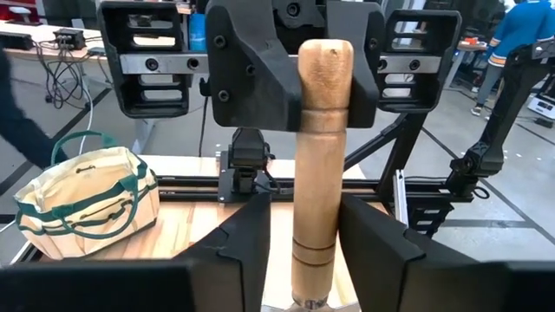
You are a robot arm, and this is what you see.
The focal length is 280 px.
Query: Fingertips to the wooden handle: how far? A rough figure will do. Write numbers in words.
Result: one inch
